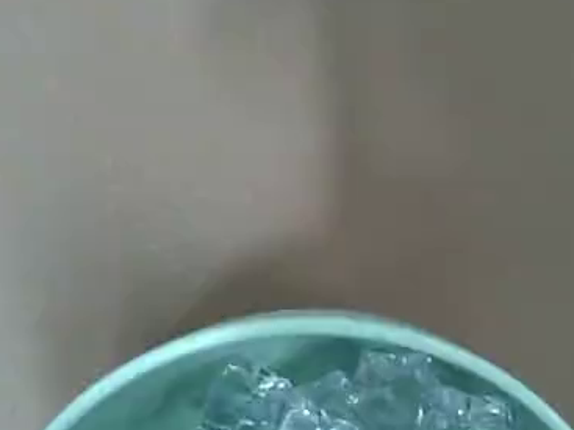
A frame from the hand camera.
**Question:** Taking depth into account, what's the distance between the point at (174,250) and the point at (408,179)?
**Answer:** 6.5 cm

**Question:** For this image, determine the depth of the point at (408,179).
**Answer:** 15.9 cm

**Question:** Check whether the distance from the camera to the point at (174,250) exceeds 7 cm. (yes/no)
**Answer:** yes

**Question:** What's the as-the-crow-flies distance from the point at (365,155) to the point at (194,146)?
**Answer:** 4.4 cm

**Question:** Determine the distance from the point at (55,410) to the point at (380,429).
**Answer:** 9.3 cm

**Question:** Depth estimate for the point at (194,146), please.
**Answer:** 16.2 cm

